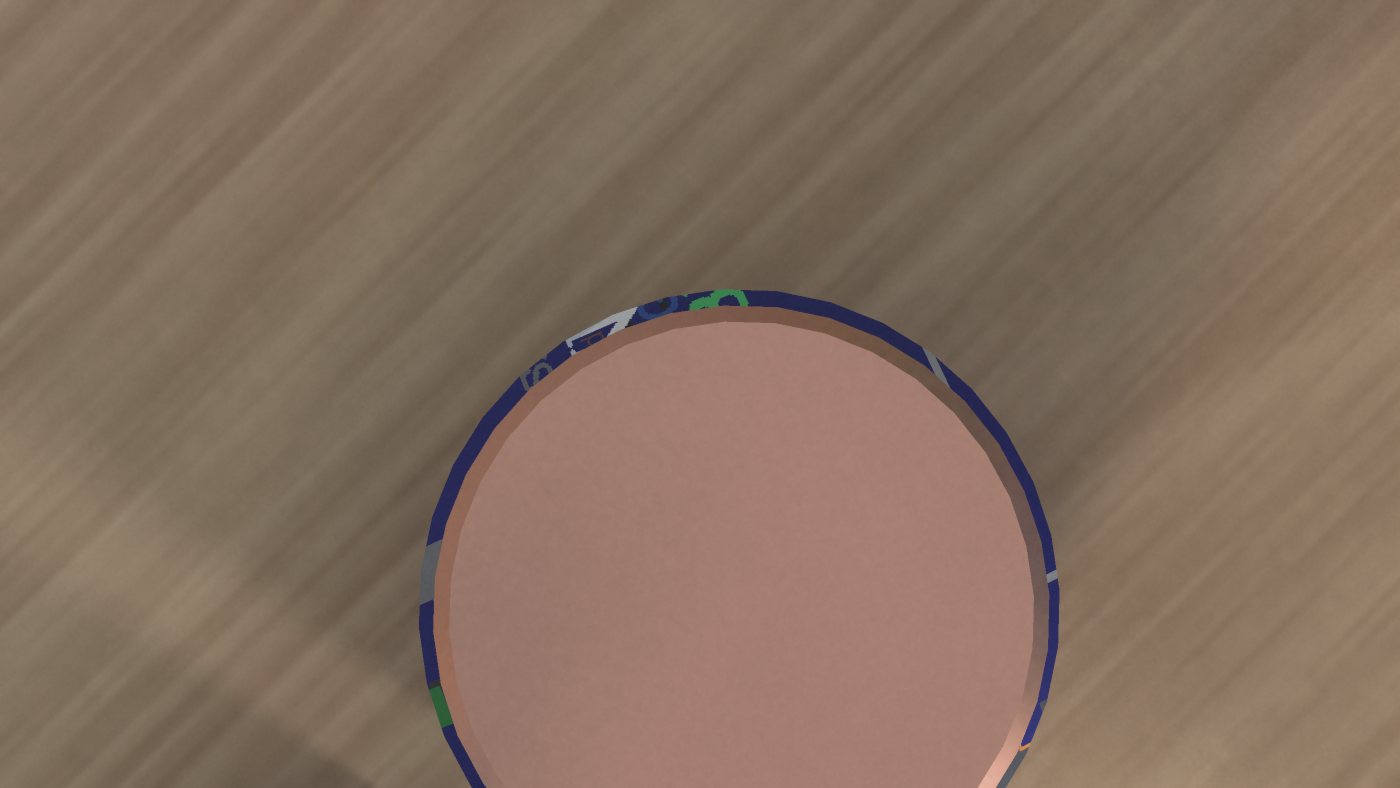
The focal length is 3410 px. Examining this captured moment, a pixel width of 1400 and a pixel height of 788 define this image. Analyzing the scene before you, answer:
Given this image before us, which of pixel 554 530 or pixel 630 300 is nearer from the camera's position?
pixel 554 530

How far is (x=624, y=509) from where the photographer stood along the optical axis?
39.6 centimetres

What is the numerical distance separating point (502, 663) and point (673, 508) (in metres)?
0.027

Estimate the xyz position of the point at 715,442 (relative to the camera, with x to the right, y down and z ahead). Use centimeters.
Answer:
(0.2, 0.6, 39.7)

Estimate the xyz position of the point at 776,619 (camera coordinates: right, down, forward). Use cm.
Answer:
(0.9, 2.6, 39.6)

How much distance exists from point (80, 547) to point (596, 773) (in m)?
0.138

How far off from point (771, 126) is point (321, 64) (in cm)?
6.8

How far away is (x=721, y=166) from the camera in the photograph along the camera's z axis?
20.02 inches

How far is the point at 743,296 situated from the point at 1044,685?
6.0 cm

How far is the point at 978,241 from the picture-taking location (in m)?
0.508

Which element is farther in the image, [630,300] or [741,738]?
[630,300]

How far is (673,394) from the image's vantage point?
397mm

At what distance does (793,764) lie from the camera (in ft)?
1.297

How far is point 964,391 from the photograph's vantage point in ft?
1.365

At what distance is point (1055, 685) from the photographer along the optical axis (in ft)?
1.659

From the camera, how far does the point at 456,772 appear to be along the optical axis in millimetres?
505

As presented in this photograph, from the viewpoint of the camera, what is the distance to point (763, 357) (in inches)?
15.63

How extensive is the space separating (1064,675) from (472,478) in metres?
0.139

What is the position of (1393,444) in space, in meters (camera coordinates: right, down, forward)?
(0.103, 0.008, 0.507)

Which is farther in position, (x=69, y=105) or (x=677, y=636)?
(x=69, y=105)
